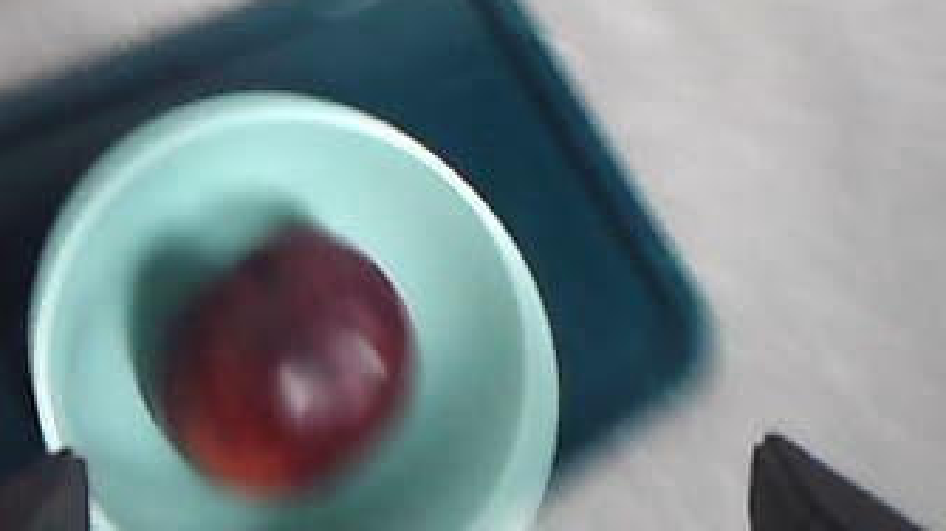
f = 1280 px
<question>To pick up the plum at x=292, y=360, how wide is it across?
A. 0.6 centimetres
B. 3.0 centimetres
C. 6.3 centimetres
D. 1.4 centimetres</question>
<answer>C</answer>
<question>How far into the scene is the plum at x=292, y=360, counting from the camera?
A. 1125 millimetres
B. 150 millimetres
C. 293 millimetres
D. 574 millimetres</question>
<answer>C</answer>
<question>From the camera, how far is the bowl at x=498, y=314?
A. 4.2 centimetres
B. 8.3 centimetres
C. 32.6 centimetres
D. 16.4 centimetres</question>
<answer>C</answer>
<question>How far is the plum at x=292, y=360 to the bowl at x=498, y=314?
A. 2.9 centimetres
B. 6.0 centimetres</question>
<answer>B</answer>
